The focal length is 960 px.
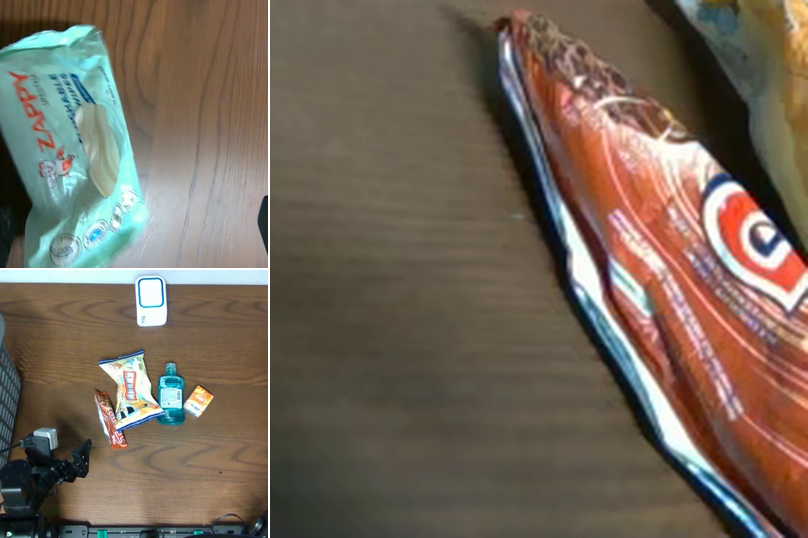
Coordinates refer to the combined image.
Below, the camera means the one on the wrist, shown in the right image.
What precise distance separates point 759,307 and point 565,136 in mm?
61

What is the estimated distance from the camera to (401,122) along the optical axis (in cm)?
24.7

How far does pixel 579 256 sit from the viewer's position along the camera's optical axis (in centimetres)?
23.3

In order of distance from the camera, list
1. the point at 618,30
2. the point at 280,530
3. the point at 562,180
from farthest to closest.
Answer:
the point at 618,30 → the point at 562,180 → the point at 280,530

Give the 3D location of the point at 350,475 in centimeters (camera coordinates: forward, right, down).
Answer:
(19.9, -3.7, 4.1)

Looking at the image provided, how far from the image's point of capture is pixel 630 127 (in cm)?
22.5

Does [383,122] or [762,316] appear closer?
[762,316]

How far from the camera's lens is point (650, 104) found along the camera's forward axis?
0.232 m

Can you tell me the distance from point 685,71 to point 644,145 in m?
0.079

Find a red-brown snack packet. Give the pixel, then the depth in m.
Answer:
(718, 304), 0.219 m

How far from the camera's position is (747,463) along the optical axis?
0.703ft

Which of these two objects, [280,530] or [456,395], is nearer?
[280,530]

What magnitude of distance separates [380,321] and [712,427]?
0.257ft

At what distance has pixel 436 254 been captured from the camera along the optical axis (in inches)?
9.11

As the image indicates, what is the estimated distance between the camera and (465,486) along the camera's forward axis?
0.206 m

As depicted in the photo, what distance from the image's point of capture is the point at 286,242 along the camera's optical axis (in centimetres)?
21.9

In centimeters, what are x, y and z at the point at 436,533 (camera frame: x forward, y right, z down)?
(20.0, -2.0, 5.3)

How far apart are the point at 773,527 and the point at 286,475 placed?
4.19 inches
